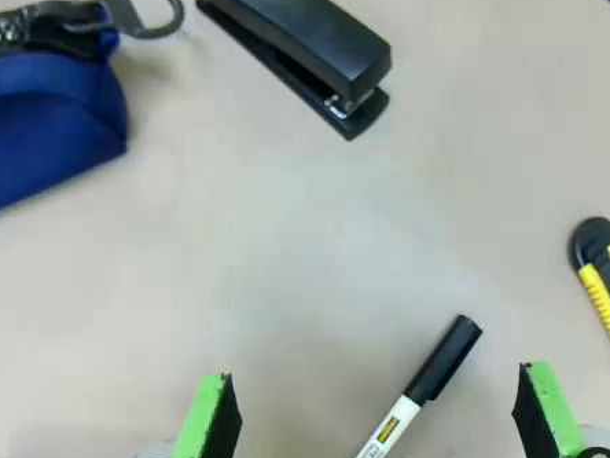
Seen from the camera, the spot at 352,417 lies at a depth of 0.238 m.
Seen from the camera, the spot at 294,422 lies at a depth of 0.237 m.
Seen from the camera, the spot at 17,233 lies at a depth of 0.246 m.
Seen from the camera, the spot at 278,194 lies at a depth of 0.253 m.
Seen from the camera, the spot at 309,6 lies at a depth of 0.220 m.
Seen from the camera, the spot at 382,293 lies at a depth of 0.248 m.
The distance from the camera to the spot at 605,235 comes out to 0.247 m.
